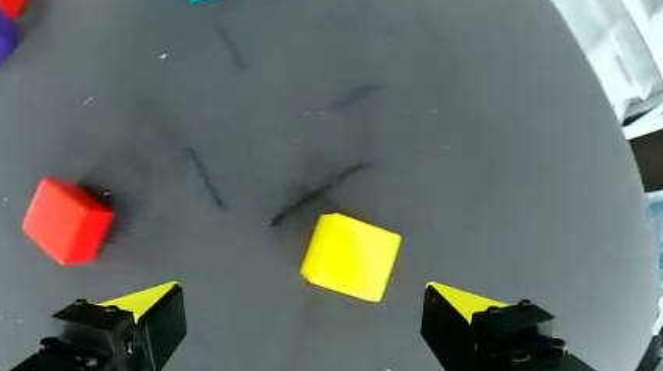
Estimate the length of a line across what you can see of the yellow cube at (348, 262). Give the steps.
True span: about 2.9 cm
Opposite edges: (339, 291), (362, 223)
Span in the image = sqrt((362 - 339)^2 + (291 - 223)^2) = 72 px
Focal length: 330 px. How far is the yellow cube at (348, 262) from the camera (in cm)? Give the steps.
Distance = focal length * true span / span in the image = 330 * 2.9 / 72 = 13.3 cm
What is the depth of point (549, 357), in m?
0.053
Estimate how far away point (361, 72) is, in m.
0.178
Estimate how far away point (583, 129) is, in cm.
20.6
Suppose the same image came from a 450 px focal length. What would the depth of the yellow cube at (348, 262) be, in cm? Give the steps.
Distance = focal length * true span / span in the image = 450 * 2.9 / 72 = 18.1 cm
